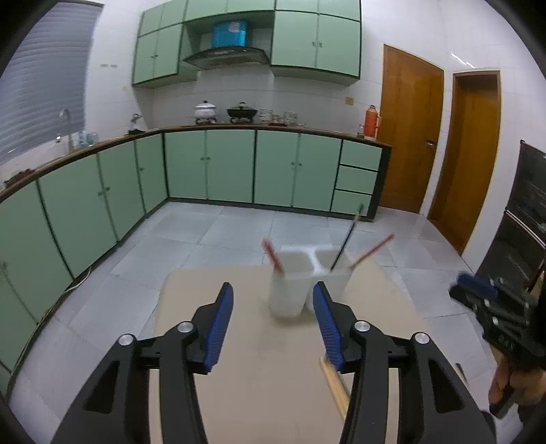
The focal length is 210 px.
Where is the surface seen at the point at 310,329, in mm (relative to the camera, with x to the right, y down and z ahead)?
(73, 188, 374)

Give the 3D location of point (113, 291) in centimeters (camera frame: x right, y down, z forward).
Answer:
(-95.2, 35.4, 95.2)

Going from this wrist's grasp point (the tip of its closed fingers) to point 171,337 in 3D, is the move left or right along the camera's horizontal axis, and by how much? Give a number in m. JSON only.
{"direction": "left", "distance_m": 0.038}

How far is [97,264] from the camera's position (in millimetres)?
1105

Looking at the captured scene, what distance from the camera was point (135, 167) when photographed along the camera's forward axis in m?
1.404

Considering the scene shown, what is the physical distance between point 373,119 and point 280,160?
0.982m

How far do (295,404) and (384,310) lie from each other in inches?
11.49

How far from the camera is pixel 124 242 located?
1.373 meters

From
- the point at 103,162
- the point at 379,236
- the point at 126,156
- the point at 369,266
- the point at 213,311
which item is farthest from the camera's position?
the point at 379,236

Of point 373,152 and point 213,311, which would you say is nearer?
point 213,311

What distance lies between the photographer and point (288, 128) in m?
1.592

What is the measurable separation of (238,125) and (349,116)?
3.954 feet

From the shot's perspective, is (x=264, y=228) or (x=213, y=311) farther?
(x=264, y=228)

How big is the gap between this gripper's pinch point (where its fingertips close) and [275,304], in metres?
0.266

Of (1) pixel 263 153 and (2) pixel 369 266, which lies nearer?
(2) pixel 369 266

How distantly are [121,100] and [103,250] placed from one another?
1.601 meters

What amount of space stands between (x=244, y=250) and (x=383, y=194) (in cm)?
187.1

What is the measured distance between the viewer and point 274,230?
5.568 feet

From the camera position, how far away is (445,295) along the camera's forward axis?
1077mm

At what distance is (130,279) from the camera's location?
1.064 metres

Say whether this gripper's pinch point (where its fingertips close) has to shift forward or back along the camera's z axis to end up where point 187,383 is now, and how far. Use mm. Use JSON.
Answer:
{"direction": "back", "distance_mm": 83}

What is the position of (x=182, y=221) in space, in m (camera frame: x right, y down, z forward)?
(-0.788, -0.094, 1.711)

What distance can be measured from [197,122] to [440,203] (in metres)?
3.037

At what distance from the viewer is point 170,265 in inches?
48.43

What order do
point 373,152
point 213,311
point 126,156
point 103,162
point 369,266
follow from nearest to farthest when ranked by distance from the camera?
point 213,311 < point 369,266 < point 103,162 < point 126,156 < point 373,152

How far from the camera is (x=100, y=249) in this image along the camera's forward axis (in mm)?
1110

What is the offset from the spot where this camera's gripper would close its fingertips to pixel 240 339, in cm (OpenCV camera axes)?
(-5.8, 15.9, 21.2)
